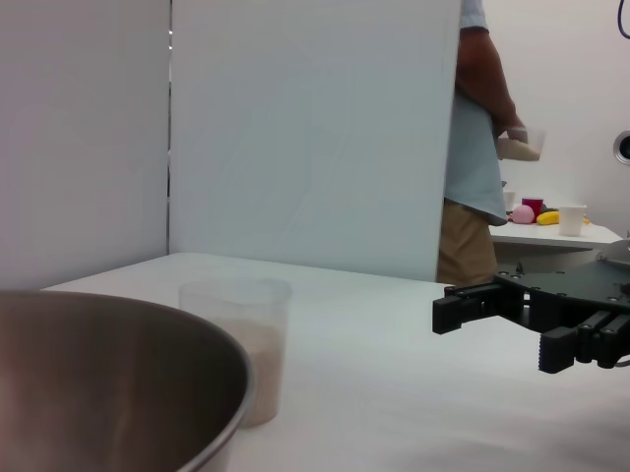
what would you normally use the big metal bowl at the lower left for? mixing or holding food
distance camera point column 403, row 289
[millimetres] Leave out the unit. 704
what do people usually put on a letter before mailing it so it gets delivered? a postage stamp
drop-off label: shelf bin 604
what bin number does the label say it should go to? bin 604
What's farther from the viewpoint: point column 405, row 43 or point column 565, row 40? point column 565, row 40
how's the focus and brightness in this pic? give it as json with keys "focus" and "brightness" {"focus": "a bit soft", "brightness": "well lit"}
Find the distance between the white panel located at column 310, row 127 and the camera. [millimetres] Leave out the unit. 763
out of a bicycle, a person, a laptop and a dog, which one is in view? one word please person
Which is closer to where the photo was taken from, point column 585, row 69 or point column 457, row 318? point column 457, row 318
